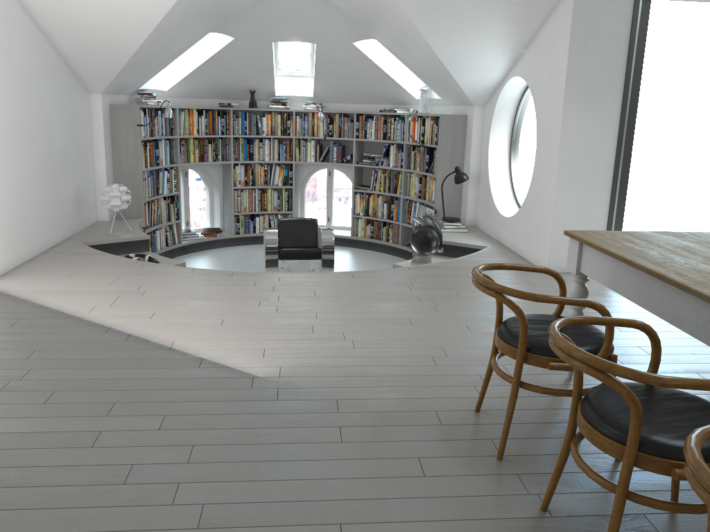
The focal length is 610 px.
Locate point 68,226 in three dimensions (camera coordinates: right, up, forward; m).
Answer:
(-2.97, 0.22, 6.38)

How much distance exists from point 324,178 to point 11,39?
2810 cm

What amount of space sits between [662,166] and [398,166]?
156 inches

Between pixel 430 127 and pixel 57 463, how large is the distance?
21.4ft

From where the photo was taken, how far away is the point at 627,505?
2231mm

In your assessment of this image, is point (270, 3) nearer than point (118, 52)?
No

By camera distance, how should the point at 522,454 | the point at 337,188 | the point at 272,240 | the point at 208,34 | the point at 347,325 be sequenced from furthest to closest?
the point at 337,188, the point at 208,34, the point at 272,240, the point at 347,325, the point at 522,454

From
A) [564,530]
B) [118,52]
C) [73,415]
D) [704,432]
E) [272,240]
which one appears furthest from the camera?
[272,240]

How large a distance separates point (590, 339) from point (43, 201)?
5.10 m

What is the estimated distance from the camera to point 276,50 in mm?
8734

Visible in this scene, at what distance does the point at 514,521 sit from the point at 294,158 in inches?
304

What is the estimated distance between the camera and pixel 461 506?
7.21 feet

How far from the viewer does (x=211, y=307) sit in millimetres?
4295

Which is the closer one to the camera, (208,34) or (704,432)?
(704,432)

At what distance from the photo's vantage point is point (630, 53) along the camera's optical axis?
5.17 m

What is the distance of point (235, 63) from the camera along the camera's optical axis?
8.36 meters

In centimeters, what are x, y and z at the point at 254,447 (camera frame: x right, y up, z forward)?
(-41, -83, 253)

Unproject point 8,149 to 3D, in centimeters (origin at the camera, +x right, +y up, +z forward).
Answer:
(-283, 81, 503)

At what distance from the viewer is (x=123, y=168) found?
7446mm

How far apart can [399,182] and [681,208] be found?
157 inches

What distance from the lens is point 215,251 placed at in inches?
352

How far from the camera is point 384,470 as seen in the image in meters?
2.40

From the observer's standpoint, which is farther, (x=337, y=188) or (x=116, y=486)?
(x=337, y=188)
